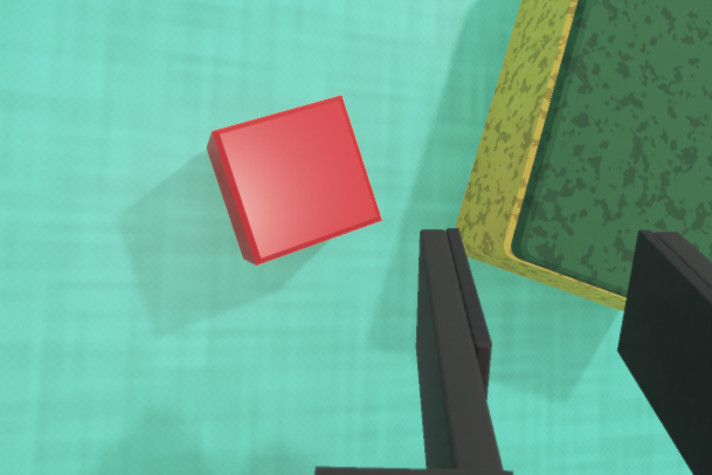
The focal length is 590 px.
the block at (292,179) horizontal side vs hand:
left
the sponge at (629,104) horizontal side vs hand:
right
the spot at pixel (568,114) horizontal side vs hand:
right
wrist frame vert delta from the gripper axis to the sponge at (629,104) (millimetres):
22 up
the block at (292,179) vertical displacement from TCP boresight, wrist camera (millimetres):
11 up
forward gap from the jaw tips along the tool axis to the block at (292,179) (millimetres):
26
the spot at pixel (568,114) offset above or below gripper aim (wrist camera) (millimetres):
21 up
